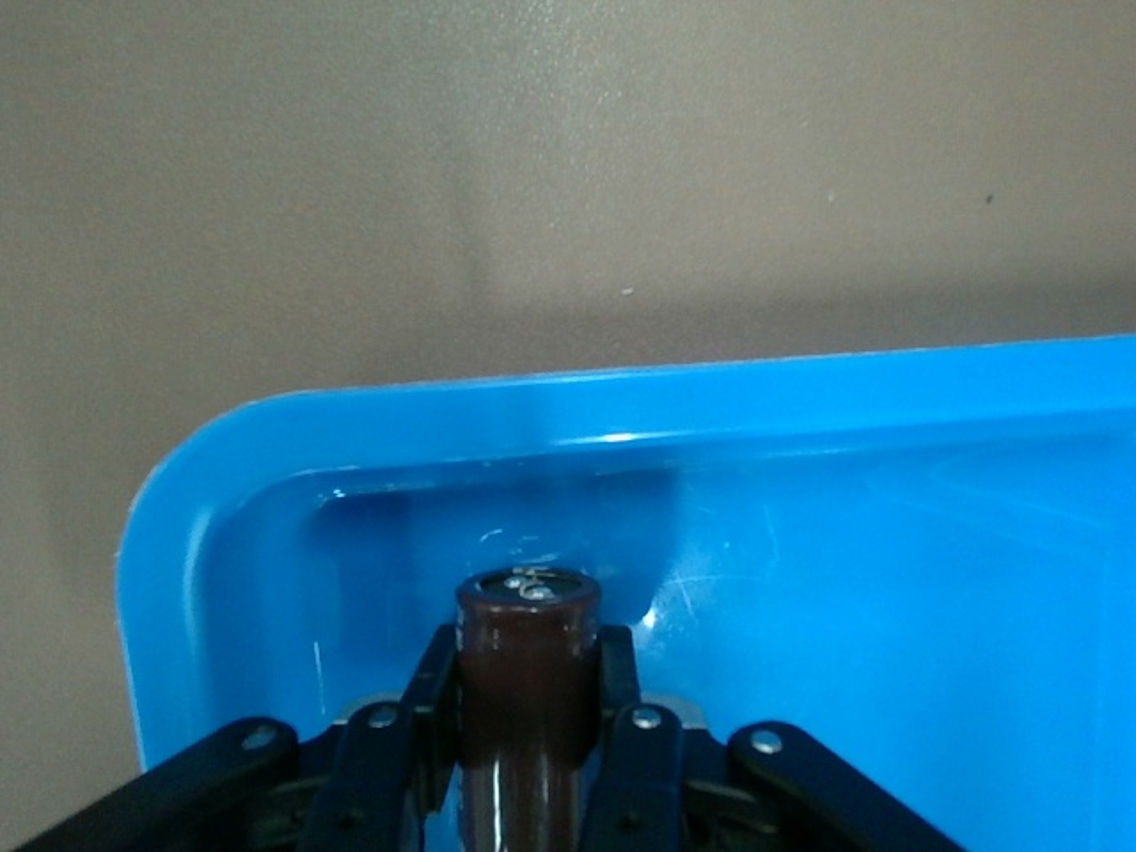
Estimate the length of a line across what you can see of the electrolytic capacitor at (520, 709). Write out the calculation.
Actual size ≈ 2.7 cm
Opposite edges: (458, 709), (599, 709)
Size in pixels = 599 − 458 = 141 px
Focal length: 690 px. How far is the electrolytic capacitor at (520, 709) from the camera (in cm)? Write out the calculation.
Depth = focal length × actual size ÷ size in pixels = 690 × 2.7 ÷ 141 = 13.2 cm
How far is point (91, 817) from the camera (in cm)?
9.3
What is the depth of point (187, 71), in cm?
13.8
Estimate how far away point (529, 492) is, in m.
0.155
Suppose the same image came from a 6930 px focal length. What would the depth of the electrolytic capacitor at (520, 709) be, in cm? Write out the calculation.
Depth = focal length × actual size ÷ size in pixels = 6930 × 2.7 ÷ 141 = 132.7 cm
